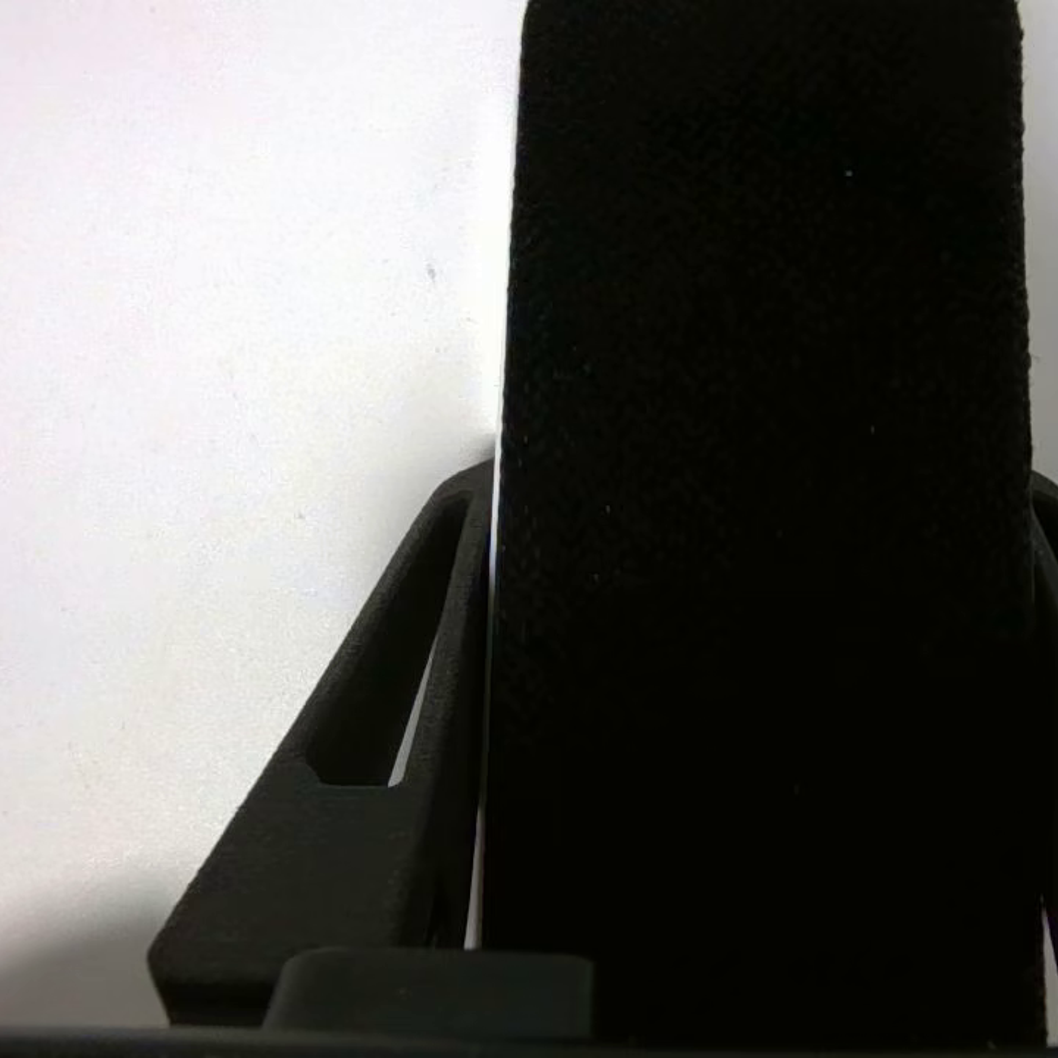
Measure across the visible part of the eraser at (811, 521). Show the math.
True size ≈ 5.4 cm
Edges: (499, 519), (1028, 523)
Size in pixels = √((1028 - 499)² + (523 - 519)²) = 529 px
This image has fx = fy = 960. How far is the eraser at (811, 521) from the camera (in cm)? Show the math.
Depth = focal length × true size / size in pixels = 960 × 5.4 / 529 = 9.8 cm
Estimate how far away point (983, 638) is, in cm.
9.6
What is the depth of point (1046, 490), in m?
0.116
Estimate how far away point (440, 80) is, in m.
0.139
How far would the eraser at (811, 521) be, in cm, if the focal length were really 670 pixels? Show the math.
Depth = focal length × true size / size in pixels = 670 × 5.4 / 529 = 6.8 cm
